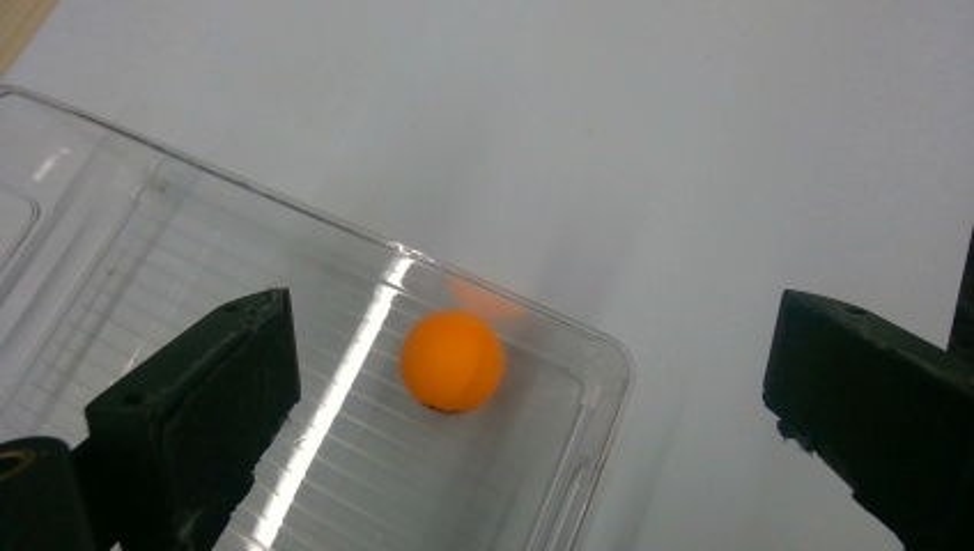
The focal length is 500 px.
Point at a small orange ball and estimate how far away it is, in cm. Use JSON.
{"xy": [451, 361], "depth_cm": 18.3}
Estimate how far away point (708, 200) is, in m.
0.233
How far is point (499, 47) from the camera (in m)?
0.266
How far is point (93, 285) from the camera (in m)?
0.254
